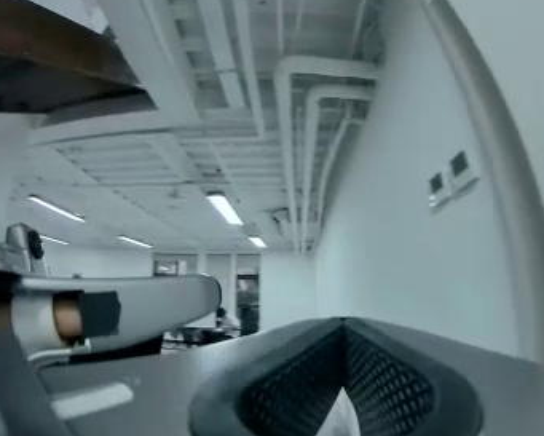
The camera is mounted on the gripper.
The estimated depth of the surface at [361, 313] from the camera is 123 cm.
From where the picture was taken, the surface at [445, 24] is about 37 cm away.
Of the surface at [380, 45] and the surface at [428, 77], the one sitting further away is the surface at [380, 45].
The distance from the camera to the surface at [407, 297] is 69 cm.
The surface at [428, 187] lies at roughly 56 cm from the camera.
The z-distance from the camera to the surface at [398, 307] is 76 cm.
